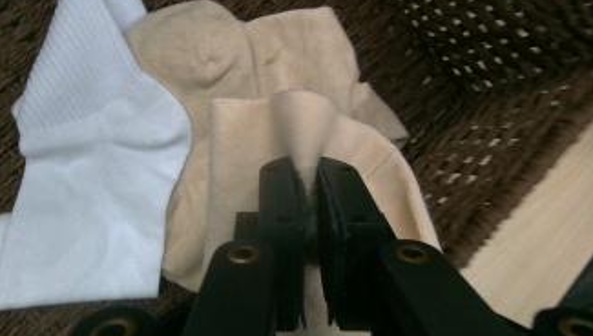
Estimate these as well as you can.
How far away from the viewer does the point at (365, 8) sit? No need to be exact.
27 centimetres
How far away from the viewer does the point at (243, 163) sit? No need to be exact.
14 centimetres
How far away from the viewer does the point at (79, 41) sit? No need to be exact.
19 centimetres
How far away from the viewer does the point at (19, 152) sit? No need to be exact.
20 centimetres
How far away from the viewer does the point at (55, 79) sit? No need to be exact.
19 centimetres
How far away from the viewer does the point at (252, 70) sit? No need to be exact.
22 centimetres
